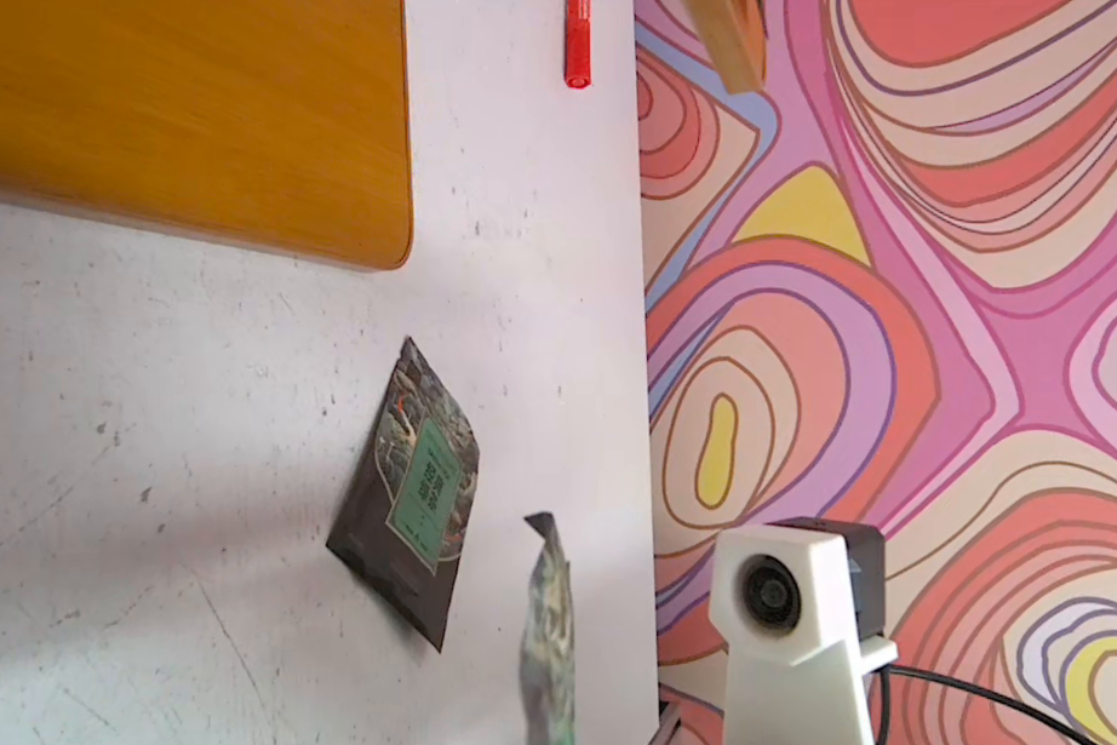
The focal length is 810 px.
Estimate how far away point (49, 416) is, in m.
0.180
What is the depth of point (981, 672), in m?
0.634
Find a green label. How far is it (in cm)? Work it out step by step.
Location: (434, 470)
Opposite edges: (410, 547), (444, 435)
Size in pixels = sqrt((444 - 410)**2 + (547 - 435)**2) = 117 px
Real size ~ 4.6 cm
Distance from the camera = focal length * real size / size in pixels = 810 * 4.6 / 117 = 31.8 cm
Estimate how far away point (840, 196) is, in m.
0.692
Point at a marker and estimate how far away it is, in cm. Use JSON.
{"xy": [579, 36], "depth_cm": 51.7}
